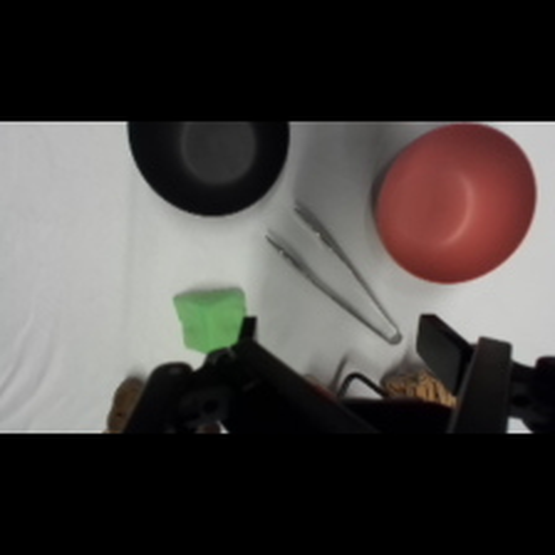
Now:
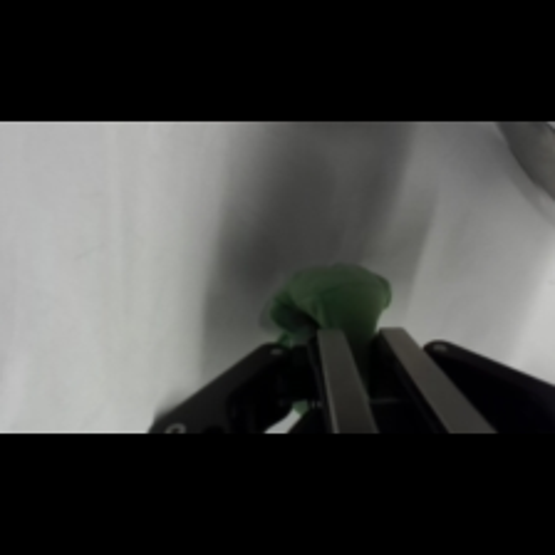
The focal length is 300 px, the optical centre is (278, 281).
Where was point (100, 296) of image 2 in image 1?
[100, 315]
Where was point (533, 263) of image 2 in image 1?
[304, 301]
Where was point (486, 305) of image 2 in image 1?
[285, 321]
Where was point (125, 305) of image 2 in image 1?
[111, 320]
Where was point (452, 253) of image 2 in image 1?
[263, 296]
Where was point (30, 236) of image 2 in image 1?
[70, 288]
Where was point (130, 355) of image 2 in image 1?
[113, 344]
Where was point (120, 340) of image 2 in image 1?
[109, 337]
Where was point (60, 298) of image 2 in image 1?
[82, 316]
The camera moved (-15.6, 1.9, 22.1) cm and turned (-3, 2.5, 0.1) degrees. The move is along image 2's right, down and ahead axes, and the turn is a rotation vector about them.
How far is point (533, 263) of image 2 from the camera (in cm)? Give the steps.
Match in image 1: (304, 301)
Lens distortion: small
With the camera's turn undone = (304, 301) rotated by (3, -2.5, -0.1) degrees = (291, 285)
Shift in x = 291 − 533 = -242 px
Pixels from centre = 291 − 278 = 13 px
Depth = (focal length × move right − pixels from centre × move ahead) ÷ shift = (300 × (-15.6) − 13 × 22.1) ÷ (-242) = (-4680 − 287.3) ÷ (-242) = -4967.3 ÷ (-242) = 20.5 cm
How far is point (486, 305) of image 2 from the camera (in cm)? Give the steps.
Match in image 1: (285, 321)
Lens distortion: small
With the camera's turn undone = (285, 321) rotated by (3, -2.5, -0.1) degrees = (272, 305)
Shift in x = 272 − 486 = -214 px
Pixels from centre = 272 − 278 = -6 px
Depth = (focal length × move right − pixels from centre × move ahead) ÷ shift = (300 × (-15.6) − (-6) × 22.1) ÷ (-214) = (-4680 − (-132.6)) ÷ (-214) = -4547.4 ÷ (-214) = 21.2 cm
